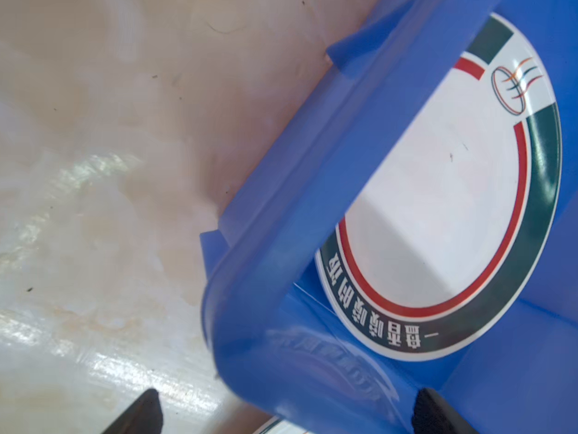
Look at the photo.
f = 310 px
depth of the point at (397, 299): 7.2in
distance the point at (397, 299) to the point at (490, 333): 4.3in
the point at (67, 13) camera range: 4.8in
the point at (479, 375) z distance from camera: 8.8in
